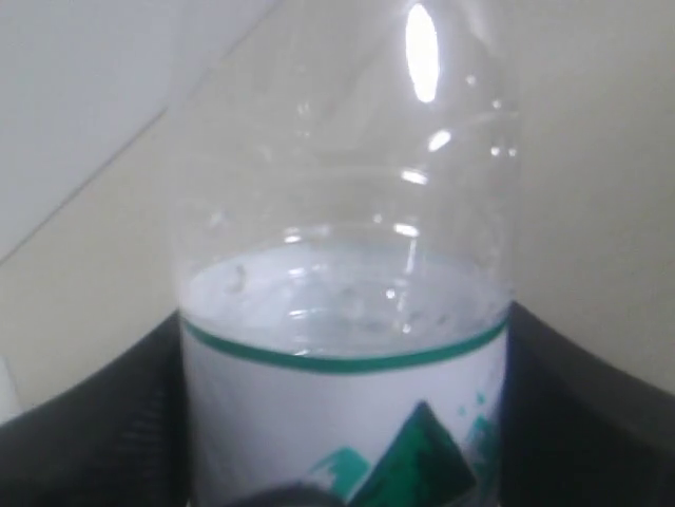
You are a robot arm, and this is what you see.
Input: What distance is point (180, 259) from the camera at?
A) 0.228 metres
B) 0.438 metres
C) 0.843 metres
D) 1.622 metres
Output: B) 0.438 metres
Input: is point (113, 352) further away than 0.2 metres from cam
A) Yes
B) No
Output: A) Yes
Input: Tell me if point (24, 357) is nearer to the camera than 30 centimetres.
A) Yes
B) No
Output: B) No
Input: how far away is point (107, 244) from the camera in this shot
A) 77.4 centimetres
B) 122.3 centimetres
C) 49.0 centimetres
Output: C) 49.0 centimetres
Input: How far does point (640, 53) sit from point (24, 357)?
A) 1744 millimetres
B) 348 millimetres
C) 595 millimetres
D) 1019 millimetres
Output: C) 595 millimetres
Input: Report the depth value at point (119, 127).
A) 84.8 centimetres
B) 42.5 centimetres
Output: B) 42.5 centimetres
